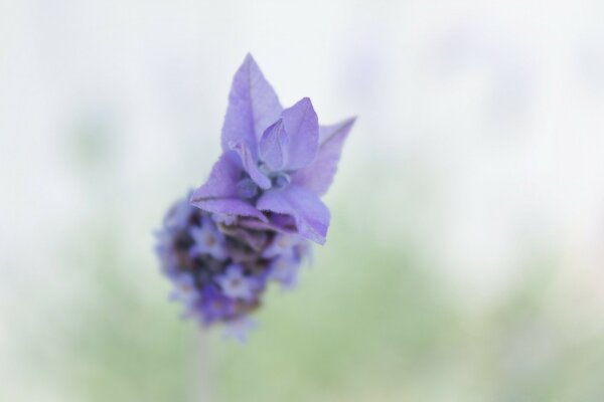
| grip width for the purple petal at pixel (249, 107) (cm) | 0.6 |
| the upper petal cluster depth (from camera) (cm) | 14.9 |
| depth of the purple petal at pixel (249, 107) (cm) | 15.0 |
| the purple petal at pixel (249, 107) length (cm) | 1.1 |
